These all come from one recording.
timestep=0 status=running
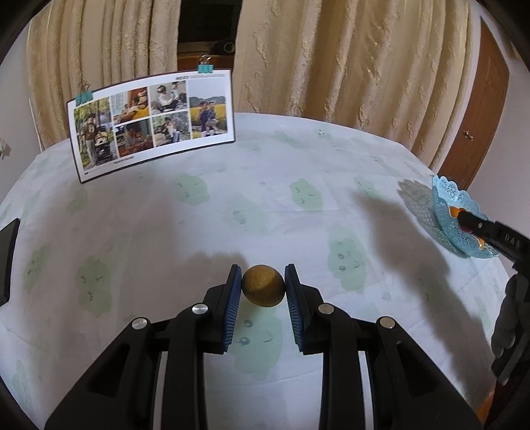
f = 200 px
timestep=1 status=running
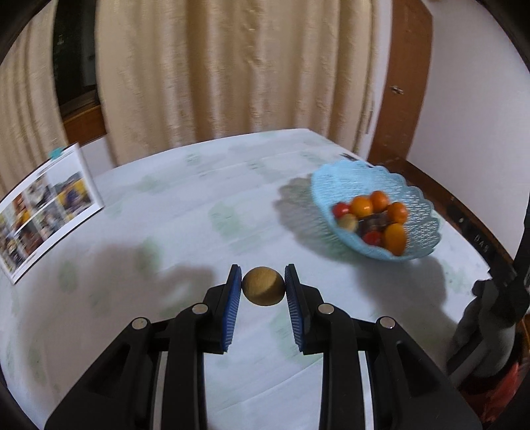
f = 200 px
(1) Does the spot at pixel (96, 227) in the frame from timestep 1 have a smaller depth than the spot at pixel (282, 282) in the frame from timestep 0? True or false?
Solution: False.
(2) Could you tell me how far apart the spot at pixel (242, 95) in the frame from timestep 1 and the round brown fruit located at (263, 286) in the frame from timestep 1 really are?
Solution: 70.4 cm.
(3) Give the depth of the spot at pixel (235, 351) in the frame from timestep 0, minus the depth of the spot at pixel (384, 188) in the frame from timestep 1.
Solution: -19.7 cm.
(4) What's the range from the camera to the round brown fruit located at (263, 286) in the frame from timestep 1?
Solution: 11.1 cm.
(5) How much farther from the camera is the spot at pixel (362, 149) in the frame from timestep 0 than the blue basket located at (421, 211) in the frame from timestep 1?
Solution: 17.1 cm.
